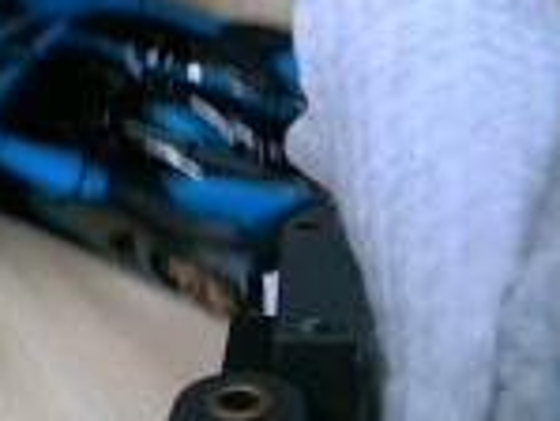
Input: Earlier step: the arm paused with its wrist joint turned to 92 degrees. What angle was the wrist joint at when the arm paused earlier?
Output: 92 degrees
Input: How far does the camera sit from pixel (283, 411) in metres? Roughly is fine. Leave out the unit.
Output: 0.07
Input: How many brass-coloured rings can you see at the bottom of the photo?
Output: There is one brass-coloured ring.
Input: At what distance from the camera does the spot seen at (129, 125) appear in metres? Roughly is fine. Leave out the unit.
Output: 0.17
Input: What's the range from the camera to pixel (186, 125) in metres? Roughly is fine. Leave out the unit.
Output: 0.17
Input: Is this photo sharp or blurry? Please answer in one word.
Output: Blurry
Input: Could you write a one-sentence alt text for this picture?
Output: A pale cloth hangs beside black mechanical parts, with a jumble of blue and black pieces on a light wooden surface behind.
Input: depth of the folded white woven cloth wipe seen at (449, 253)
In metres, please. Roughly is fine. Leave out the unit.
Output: 0.08
